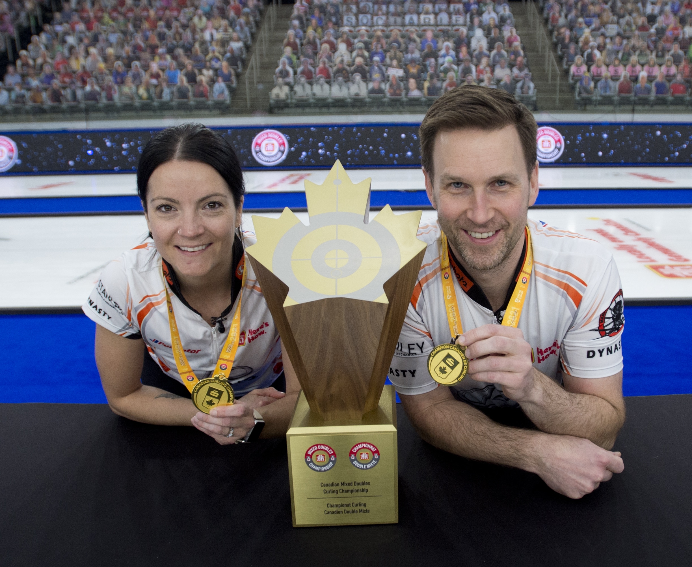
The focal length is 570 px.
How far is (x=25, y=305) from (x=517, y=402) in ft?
12.4

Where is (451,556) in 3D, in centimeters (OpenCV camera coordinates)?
(20, 51, 107)

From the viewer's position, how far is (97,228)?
255 inches

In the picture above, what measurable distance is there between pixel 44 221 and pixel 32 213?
1.59 ft

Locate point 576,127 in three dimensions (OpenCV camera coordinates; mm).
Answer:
(4325, -2923, 10742)

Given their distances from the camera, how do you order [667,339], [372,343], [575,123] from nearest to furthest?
[372,343] → [667,339] → [575,123]

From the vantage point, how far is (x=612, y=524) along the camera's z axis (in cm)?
114

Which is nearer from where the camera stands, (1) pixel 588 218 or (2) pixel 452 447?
(2) pixel 452 447

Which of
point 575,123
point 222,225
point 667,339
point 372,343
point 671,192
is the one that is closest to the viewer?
point 372,343

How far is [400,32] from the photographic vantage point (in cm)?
1420

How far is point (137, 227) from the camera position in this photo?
6.55 meters

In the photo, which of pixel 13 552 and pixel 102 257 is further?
pixel 102 257

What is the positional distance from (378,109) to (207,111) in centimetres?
358

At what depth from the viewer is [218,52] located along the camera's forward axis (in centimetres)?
1381

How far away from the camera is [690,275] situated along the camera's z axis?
4395mm

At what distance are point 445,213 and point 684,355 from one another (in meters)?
2.34

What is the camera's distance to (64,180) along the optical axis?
10.5 metres

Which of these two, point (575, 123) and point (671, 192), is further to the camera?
point (575, 123)

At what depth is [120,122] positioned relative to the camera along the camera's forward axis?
1164cm

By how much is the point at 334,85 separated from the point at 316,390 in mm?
11683

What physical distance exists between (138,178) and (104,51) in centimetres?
1474

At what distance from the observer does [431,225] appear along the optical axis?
6.06 feet

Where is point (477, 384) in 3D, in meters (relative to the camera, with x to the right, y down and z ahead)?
(0.41, 0.32, 1.78)
